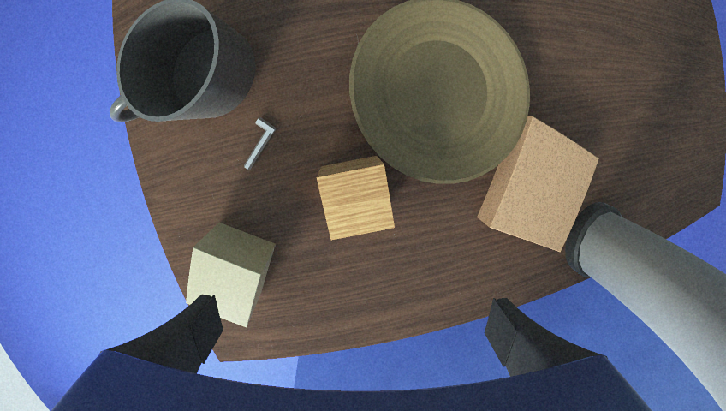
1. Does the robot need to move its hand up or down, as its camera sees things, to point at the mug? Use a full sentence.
As shown by the wrist cam, the gripper reaches the mug in aim by moving up.
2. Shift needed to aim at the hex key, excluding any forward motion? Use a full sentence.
To face the hex key head-on, the hand should translate 0.077 metres to the left and 0.059 metres up.
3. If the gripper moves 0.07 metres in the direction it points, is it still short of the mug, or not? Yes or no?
yes
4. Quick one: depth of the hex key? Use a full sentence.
The distance from the camera to the hex key comes out to 0.235 metres.
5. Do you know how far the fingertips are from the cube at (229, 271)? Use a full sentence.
The Euclidean distance from the gripper fingertips to the cube at (229, 271) is 0.142 metres.
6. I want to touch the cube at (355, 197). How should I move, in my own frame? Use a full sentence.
To bring the fingertips to the cube at (355, 197), the gripper must move 0.001 metres to the right, 0.020 metres up and 0.113 metres forward.
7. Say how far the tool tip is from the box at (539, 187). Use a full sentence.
The gap from the gripper tips to the box at (539, 187) is around 0.215 metres.
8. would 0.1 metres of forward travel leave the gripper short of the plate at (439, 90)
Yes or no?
yes
